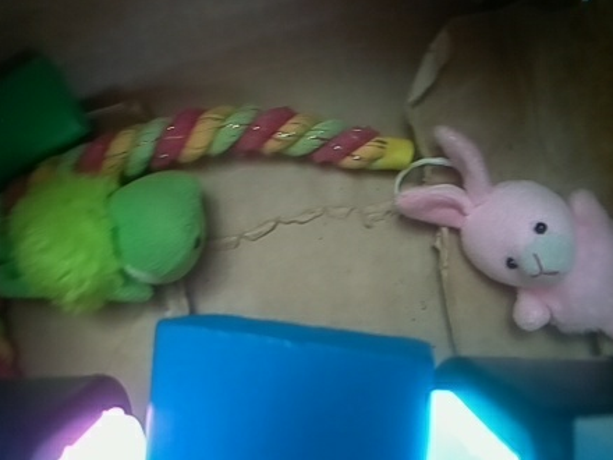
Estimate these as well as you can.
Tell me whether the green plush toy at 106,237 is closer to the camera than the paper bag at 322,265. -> yes
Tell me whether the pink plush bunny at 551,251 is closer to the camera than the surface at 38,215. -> no
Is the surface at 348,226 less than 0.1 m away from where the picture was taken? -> no
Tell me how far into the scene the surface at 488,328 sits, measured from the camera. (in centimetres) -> ~19.1 cm
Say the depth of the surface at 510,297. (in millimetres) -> ~192 mm
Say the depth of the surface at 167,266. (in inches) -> ~5.7 in
